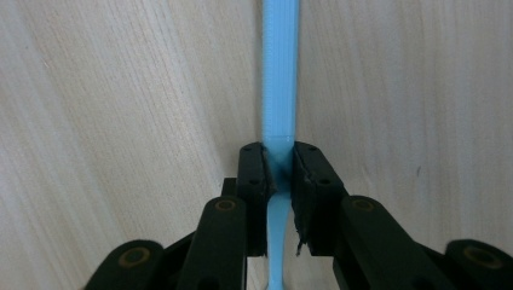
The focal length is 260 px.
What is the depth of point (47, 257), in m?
0.12
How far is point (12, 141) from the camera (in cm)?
10.6
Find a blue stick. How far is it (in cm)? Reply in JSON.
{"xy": [280, 91], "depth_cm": 8.6}
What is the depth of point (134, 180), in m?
0.11
